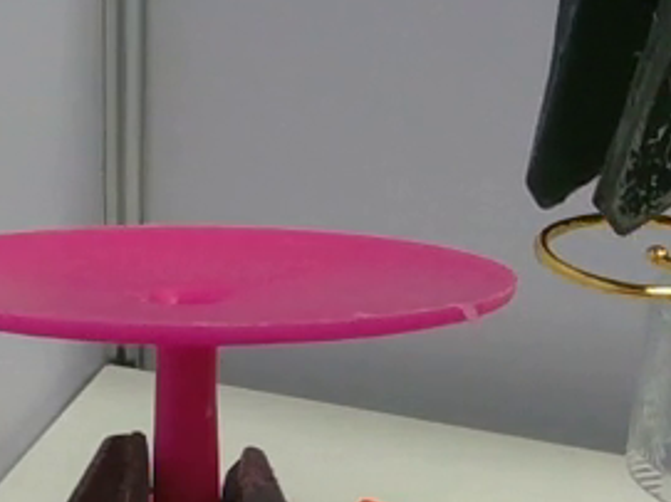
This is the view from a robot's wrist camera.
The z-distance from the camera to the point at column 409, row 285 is 124 millimeters.
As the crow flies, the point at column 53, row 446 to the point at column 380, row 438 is 255 millimeters.
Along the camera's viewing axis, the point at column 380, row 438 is 847 millimeters out.
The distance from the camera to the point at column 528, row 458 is 842 millimeters.
